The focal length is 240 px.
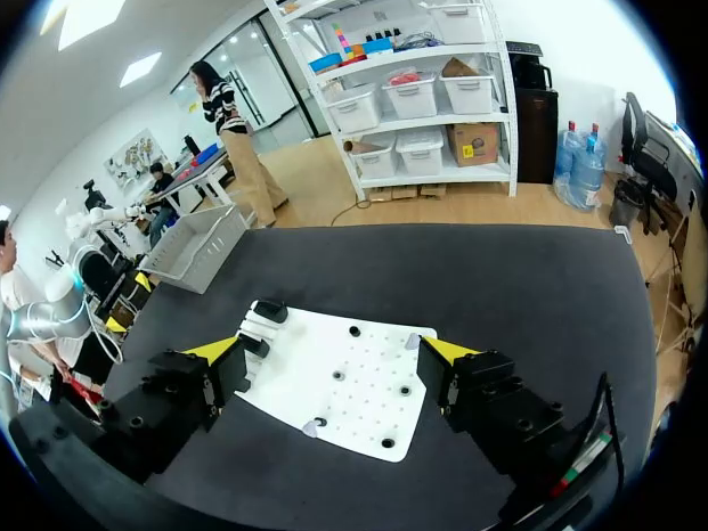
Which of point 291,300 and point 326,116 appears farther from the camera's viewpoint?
point 326,116

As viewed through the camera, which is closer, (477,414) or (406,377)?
(477,414)

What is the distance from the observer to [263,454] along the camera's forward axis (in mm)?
219

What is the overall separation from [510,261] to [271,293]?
1.247 ft

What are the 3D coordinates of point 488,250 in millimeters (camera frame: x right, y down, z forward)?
(194, -20, 308)

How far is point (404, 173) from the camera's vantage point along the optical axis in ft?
5.103

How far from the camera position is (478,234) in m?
0.333

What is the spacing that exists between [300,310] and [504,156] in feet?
5.725

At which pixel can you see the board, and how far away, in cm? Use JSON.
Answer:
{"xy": [341, 389], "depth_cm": 25.3}

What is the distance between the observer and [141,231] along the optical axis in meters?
2.700

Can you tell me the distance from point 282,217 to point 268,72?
2511 mm

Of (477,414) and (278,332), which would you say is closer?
(477,414)

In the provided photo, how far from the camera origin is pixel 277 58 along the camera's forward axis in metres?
2.269

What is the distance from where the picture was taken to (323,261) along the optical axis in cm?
41.0

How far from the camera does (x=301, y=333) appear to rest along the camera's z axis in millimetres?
321

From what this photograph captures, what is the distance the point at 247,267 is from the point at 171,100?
5.034 meters

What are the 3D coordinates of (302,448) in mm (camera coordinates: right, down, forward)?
(-55, 215, 217)

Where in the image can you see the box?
(198, 246)

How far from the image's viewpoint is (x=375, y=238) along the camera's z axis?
403 millimetres
